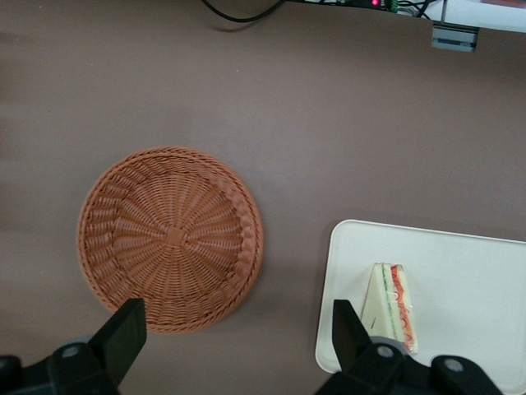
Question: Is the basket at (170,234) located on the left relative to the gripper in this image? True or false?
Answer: True.

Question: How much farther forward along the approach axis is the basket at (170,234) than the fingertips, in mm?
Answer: 369

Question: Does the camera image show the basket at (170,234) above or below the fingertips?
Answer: Above.

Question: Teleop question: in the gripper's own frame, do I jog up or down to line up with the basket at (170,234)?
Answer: down

